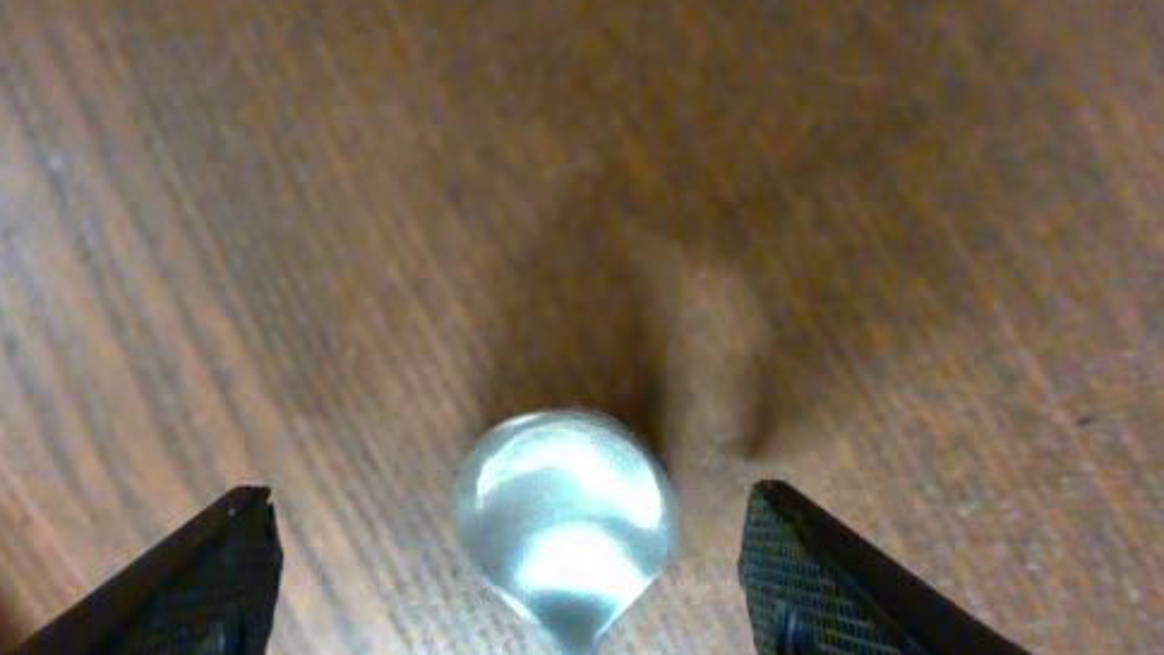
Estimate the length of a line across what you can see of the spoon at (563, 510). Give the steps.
True size ≈ 2.9 cm
Endpoints: (502, 422), (628, 604)
Size in pixels = √((628 − 502)² + (604 − 422)²) = 221 px
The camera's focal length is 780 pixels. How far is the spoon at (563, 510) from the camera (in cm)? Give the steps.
Distance = focal length × true size ÷ size in pixels = 780 × 2.9 ÷ 221 = 10.2 cm
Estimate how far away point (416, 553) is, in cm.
11.4
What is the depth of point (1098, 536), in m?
0.106
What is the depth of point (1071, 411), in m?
0.104
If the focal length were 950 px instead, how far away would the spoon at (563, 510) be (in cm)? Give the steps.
Distance = focal length × true size ÷ size in pixels = 950 × 2.9 ÷ 221 = 12.5 cm
